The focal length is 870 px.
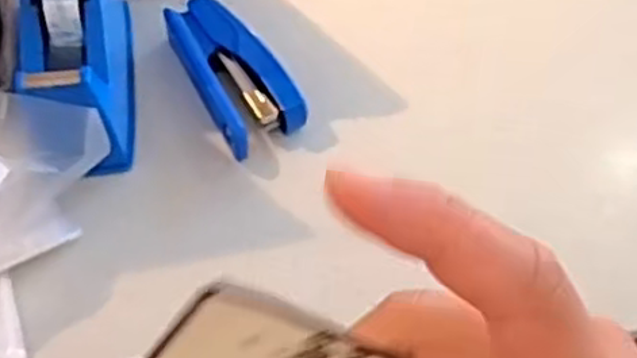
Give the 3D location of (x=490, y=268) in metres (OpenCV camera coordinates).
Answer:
(0.033, 0.017, 0.165)

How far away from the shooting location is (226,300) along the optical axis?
18.3cm

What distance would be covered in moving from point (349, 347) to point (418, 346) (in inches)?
0.66

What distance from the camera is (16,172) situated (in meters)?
0.482

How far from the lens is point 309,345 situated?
195 millimetres

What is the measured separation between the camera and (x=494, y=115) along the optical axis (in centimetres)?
66.2

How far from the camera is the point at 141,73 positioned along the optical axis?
60.0 centimetres

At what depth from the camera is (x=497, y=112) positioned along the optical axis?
662 mm

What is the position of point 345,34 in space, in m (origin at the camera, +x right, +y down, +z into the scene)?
(0.021, -0.108, 0.658)

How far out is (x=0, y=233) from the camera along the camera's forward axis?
499 millimetres

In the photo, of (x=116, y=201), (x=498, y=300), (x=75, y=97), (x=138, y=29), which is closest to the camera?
(x=498, y=300)

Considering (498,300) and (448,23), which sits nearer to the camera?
(498,300)

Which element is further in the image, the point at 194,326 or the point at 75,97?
the point at 75,97

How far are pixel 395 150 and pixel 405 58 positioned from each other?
7.0 cm

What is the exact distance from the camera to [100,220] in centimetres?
54.7

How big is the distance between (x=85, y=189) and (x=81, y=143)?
54 millimetres

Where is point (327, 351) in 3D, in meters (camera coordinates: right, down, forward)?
(0.002, 0.040, 0.197)

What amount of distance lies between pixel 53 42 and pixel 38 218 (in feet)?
0.341

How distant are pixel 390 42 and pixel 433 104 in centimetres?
5.7

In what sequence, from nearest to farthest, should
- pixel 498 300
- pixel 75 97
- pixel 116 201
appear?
pixel 498 300 < pixel 75 97 < pixel 116 201

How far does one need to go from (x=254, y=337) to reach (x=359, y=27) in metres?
0.494

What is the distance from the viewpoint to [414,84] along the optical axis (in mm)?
659

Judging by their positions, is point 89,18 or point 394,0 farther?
point 394,0
